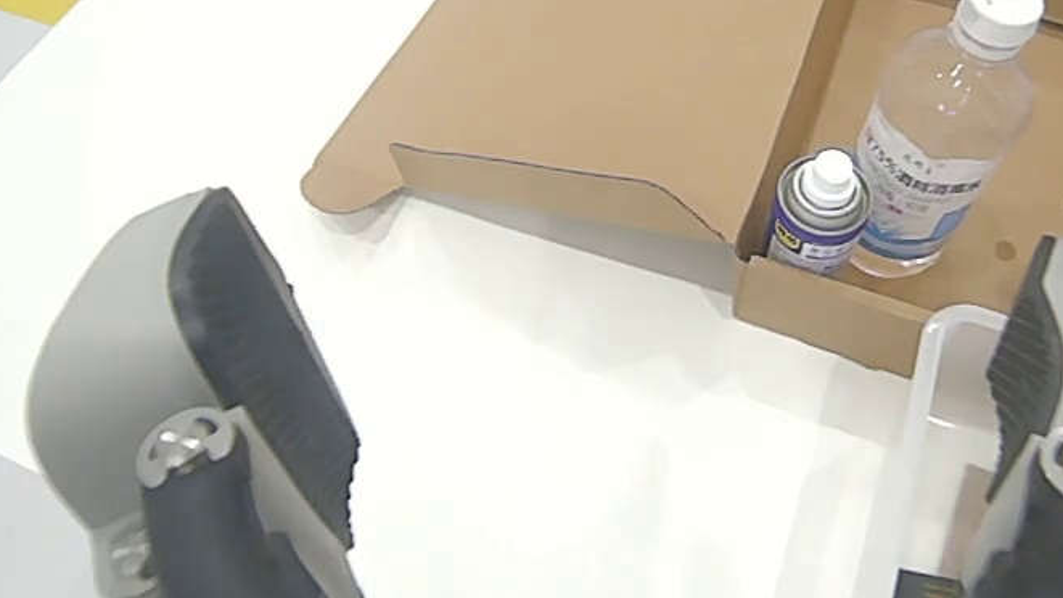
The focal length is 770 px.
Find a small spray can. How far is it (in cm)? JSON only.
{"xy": [820, 198], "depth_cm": 33.9}
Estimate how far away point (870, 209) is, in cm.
38.5
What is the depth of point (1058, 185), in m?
0.465
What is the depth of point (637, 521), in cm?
36.6
